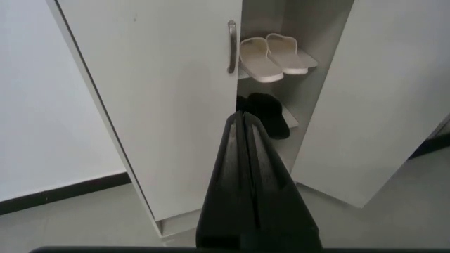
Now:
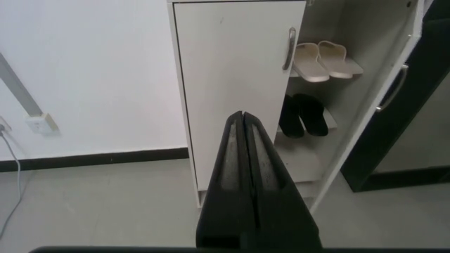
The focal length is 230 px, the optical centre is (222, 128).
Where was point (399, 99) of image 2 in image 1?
hidden
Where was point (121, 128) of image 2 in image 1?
[50, 161]
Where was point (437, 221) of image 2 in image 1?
[402, 201]
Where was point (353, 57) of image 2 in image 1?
[305, 49]
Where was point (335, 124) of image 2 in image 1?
[296, 123]
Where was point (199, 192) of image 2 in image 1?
[158, 222]
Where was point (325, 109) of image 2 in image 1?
[284, 108]
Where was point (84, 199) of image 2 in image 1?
out of view
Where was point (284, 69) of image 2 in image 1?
[230, 72]
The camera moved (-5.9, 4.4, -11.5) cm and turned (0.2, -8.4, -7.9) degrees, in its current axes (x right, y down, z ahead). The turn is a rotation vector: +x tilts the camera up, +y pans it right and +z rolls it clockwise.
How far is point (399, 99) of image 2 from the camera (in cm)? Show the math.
Same point in image 1: hidden, so can't triangulate
Depth ≈ 80.4 cm
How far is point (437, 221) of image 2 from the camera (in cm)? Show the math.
Same point in image 1: (402, 201)
Lens distortion: too large to triangulate
Depth ≈ 104.0 cm
